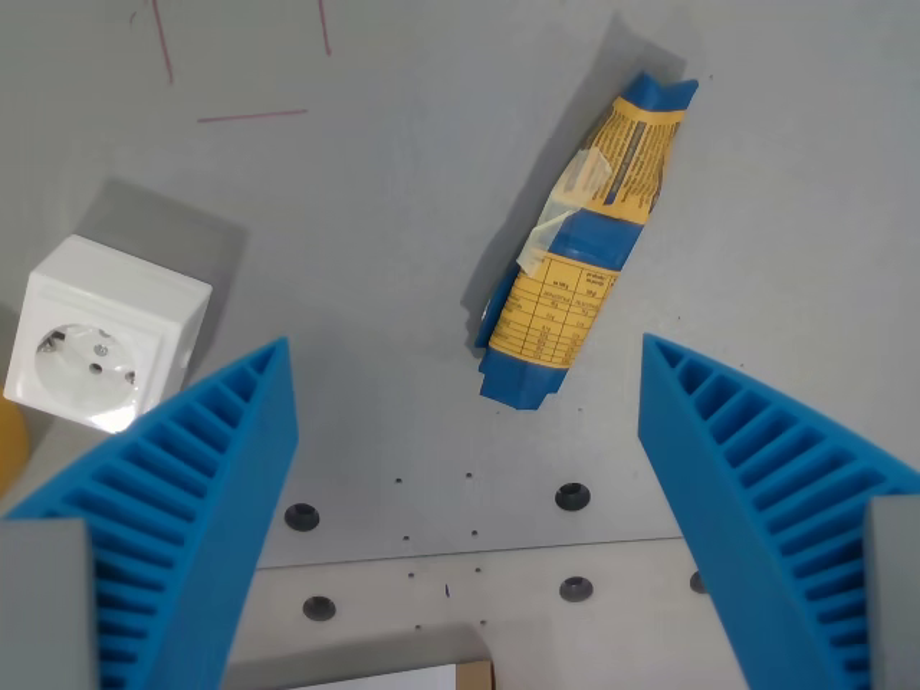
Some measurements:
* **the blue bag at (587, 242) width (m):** 0.041
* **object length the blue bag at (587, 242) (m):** 0.147
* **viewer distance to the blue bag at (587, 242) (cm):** 36.2
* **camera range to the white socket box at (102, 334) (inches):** 14.4
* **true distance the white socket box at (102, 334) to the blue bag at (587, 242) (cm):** 20.5
